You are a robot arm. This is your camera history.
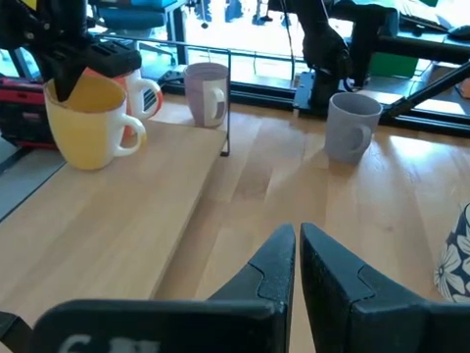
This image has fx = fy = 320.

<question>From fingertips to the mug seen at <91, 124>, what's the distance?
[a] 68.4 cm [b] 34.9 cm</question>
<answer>b</answer>
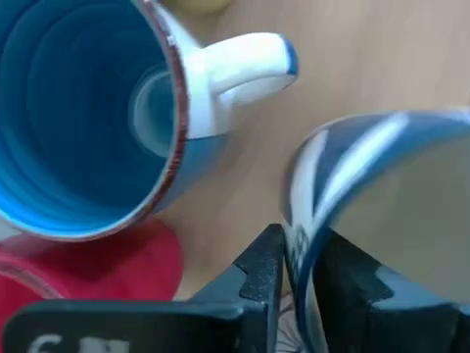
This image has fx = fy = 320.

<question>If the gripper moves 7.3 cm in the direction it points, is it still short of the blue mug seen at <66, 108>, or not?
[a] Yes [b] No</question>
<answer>b</answer>
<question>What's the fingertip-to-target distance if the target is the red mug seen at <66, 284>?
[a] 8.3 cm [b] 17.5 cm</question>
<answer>a</answer>
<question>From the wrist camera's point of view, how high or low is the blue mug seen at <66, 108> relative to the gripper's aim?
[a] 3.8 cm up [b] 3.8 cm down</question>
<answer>a</answer>
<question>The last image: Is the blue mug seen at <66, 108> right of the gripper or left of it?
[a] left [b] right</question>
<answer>a</answer>
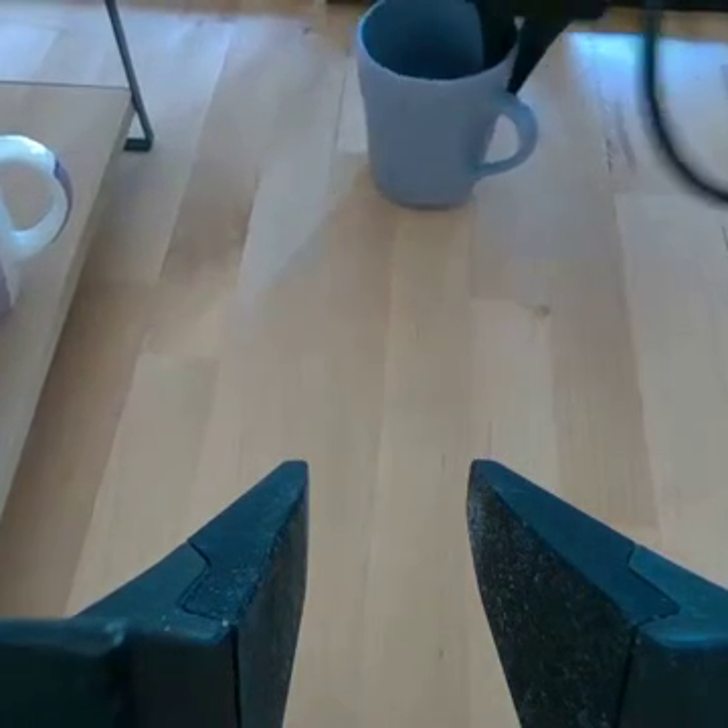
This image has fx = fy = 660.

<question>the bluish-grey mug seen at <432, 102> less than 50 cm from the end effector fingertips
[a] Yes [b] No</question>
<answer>a</answer>
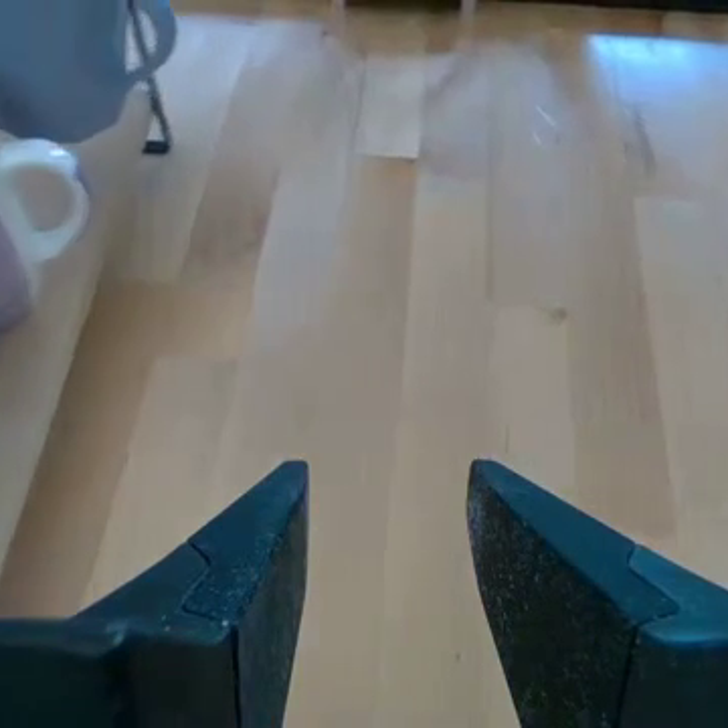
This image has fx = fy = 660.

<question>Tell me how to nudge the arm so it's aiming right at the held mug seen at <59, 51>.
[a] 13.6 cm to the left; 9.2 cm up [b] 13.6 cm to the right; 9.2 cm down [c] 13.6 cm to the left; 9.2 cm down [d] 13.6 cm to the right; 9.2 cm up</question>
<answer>a</answer>
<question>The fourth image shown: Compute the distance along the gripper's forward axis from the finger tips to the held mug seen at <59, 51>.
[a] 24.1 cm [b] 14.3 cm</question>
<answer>a</answer>
